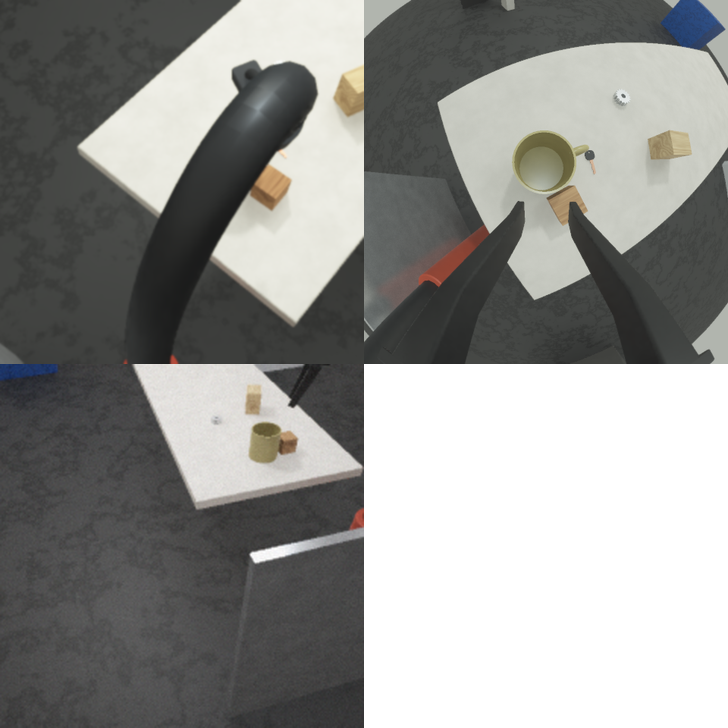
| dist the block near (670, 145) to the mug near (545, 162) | 255 mm |
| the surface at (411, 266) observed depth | 338 mm |
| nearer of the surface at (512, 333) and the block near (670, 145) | the block near (670, 145) |
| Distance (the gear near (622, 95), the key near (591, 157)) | 178 mm |
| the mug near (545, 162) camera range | 297 mm |
